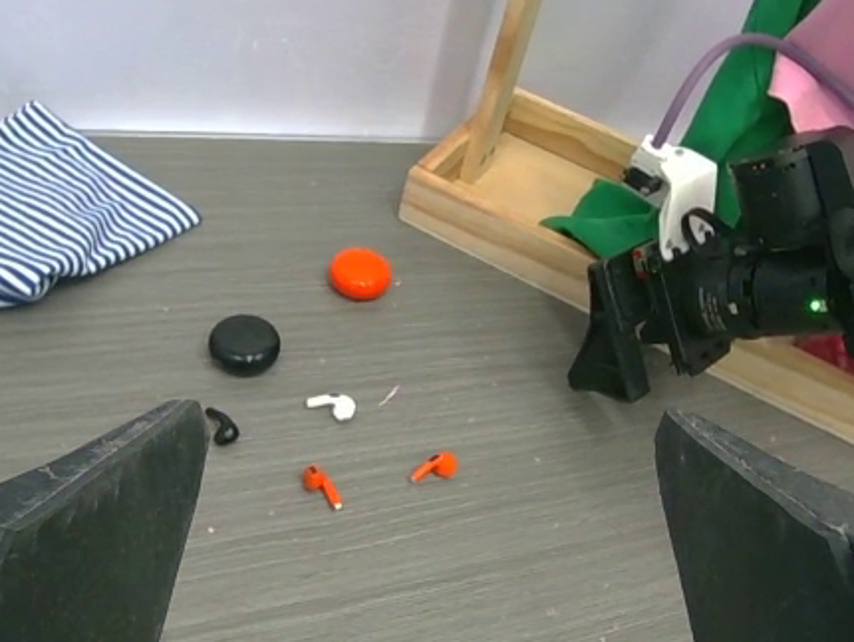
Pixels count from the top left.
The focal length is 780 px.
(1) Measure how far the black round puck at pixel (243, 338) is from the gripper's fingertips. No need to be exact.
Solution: 16 inches
